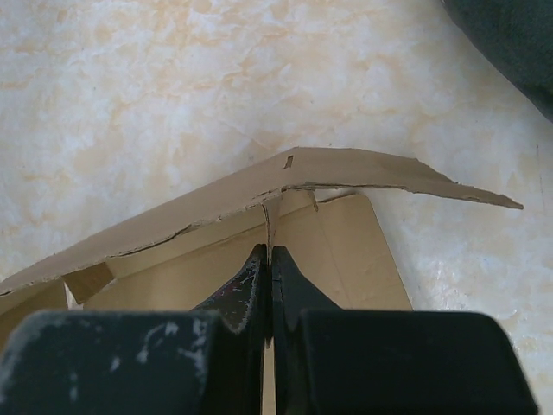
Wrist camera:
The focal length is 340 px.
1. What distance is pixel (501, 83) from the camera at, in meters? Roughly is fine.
About 0.32 meters.
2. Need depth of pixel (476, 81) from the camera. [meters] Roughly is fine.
About 0.33 meters.
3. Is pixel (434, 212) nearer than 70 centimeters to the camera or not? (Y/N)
Y.
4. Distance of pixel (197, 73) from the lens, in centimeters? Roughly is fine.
About 40 centimeters.
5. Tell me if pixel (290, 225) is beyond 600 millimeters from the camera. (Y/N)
N.
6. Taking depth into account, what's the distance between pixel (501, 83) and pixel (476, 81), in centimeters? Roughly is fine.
About 2 centimeters.
